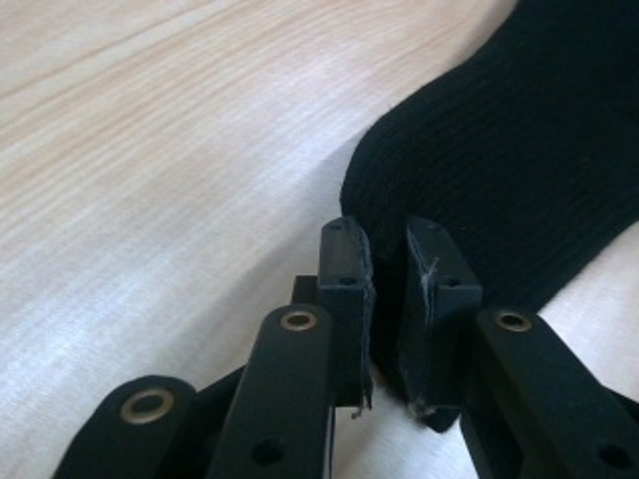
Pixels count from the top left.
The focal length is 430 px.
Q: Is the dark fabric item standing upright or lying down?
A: It is lying down on the surface.
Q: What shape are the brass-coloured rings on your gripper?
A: Round, like small circles
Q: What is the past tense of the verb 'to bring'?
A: The past tense of 'to bring' is 'brought'.
Q: depth of the sock at (556, 150)
Report lengths in m. Digits only.
A: 0.126
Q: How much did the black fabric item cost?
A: Can't tell from the photo
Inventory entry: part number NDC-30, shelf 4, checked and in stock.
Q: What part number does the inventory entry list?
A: The entry lists part number NDC-30.
